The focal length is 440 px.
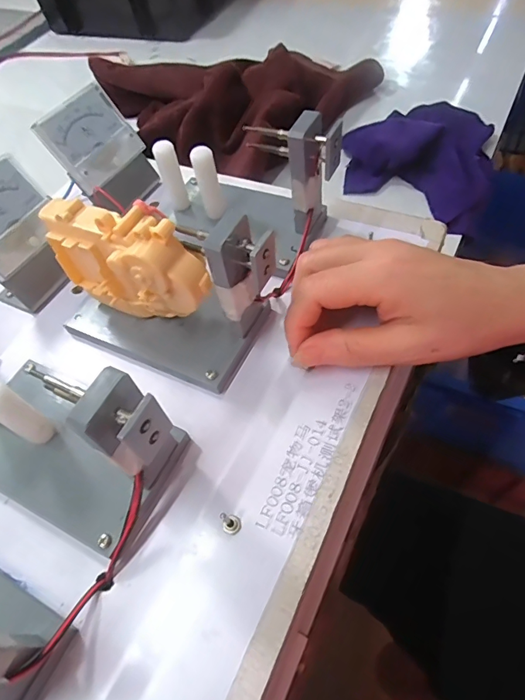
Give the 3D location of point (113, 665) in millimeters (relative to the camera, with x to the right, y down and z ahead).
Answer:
(-63, 135, 187)

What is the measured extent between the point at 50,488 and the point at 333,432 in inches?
5.82

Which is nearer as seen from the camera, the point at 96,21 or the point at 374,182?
the point at 374,182

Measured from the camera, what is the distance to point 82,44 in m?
0.760

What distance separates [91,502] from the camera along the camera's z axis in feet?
0.706

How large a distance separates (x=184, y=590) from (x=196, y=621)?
0.046 feet

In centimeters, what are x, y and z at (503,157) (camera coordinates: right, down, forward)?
(75.5, -60.2, 137.4)

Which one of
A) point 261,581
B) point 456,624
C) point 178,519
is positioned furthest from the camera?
point 456,624

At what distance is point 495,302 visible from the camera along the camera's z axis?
0.737 ft

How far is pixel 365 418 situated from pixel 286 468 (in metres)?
0.051

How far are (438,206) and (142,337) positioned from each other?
306 mm

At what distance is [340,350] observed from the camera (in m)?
0.240

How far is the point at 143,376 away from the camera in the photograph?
26.7 cm

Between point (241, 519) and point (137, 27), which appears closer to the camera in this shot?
point (241, 519)

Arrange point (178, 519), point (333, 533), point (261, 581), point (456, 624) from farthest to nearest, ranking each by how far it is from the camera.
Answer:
1. point (456, 624)
2. point (333, 533)
3. point (178, 519)
4. point (261, 581)

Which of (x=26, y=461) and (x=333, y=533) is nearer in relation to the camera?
(x=26, y=461)

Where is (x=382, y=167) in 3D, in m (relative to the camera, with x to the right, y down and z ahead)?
(0.121, -0.185, 0.443)

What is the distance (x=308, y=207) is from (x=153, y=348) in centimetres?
13.6

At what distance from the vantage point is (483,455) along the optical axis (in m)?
0.800

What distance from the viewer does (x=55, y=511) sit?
216mm

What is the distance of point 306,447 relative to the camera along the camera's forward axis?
23.2 cm

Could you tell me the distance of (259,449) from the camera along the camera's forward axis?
9.21 inches

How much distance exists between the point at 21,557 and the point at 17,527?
0.017 meters
